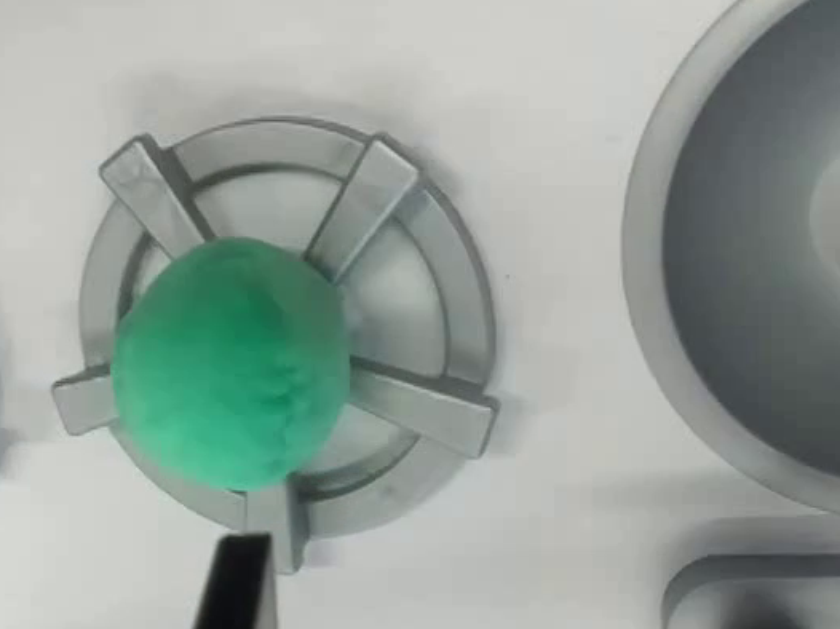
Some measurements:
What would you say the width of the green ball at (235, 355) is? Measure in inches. My estimate is 2.5 inches.
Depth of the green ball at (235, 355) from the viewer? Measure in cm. Its depth is about 30.7 centimetres.
